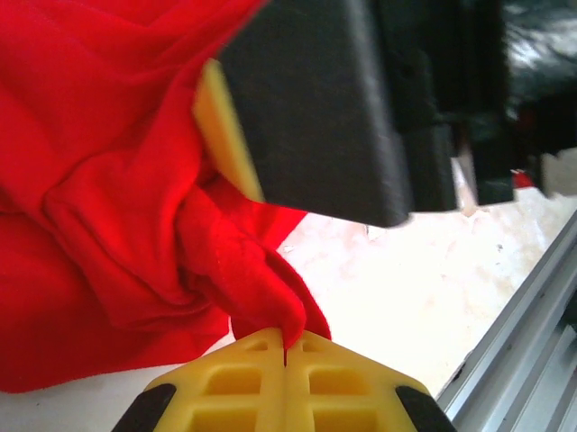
[request] What is the depth separation between the point at [254, 29] and the point at [554, 378], the farther of the two?
[a] 7 in
[b] 12 in
[c] 22 in
[d] 4 in
[reply] [a] 7 in
[request] What's the straight distance from the point at [419, 85] over to the point at [142, 364]?
[a] 11 in
[b] 6 in
[reply] [b] 6 in
[request] Quick one: depth of the point at [162, 152]? A rough figure will do.
[reply] 4 in
[request] Along the viewing direction, how far away is the point at [142, 364]?
[a] 6 in
[b] 3 in
[reply] [a] 6 in
[request] Is the point at [463, 238] located more distant from the camera compared to the point at [144, 263]?
[a] No
[b] Yes
[reply] [b] Yes
[request] the depth at the point at [419, 85]? A rough figure will do.
[reply] 3 in
